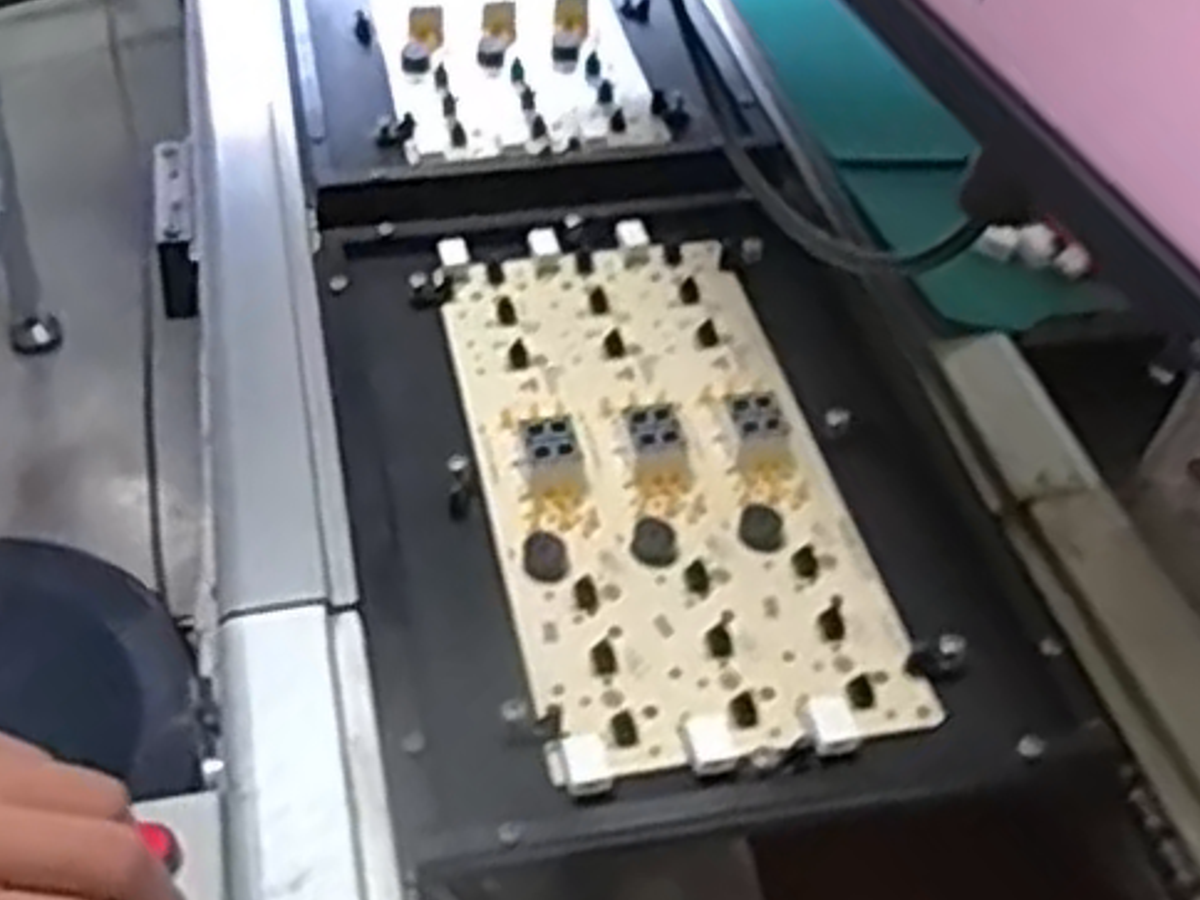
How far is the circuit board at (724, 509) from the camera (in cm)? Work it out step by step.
Endpoints: (622, 225), (757, 767)
True size ≈ 21.5 cm
Size in the image = √((757 - 622)² + (767 - 225)²) = 559 px
Focal length ≈ 1430 px
Distance from the camera = focal length · true size / size in the image = 1430 · 21.5 / 559 = 55.0 cm
